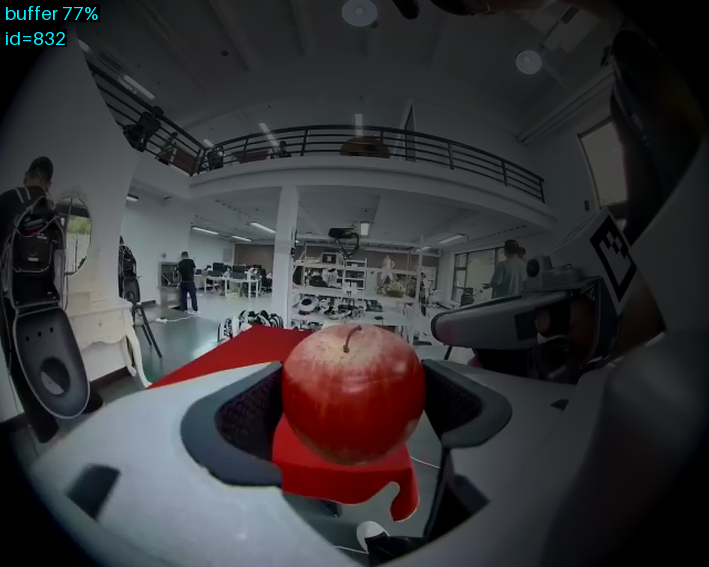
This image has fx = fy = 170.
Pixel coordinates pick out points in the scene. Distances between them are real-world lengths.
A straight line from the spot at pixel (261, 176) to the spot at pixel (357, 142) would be 1.74m long.
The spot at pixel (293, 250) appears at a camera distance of 2.45m.
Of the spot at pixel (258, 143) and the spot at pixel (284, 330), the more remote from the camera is the spot at pixel (258, 143).
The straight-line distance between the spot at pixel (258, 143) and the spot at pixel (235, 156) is 0.58m.
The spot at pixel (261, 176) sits 2.31m from the camera.
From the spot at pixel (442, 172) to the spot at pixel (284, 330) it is 2.96m.
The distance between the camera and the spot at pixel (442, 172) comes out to 2.17m.
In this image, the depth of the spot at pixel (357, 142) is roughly 2.44m.
